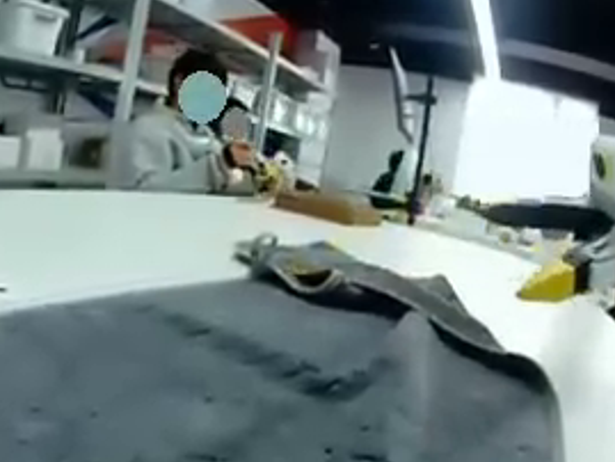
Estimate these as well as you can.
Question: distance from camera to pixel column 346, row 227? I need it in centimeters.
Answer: 137.8 centimeters, roughly.

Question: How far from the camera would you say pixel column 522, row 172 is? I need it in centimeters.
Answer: It's roughly 554.4 centimeters from the lens.

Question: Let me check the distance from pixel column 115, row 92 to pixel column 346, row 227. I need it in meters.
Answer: ~2.263 meters

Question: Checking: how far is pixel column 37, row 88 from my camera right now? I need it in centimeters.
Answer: I'd say 255.1 centimeters.

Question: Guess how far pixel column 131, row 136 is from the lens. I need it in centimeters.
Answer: Roughly 163.2 centimeters.

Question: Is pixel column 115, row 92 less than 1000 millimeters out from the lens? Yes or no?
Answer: No

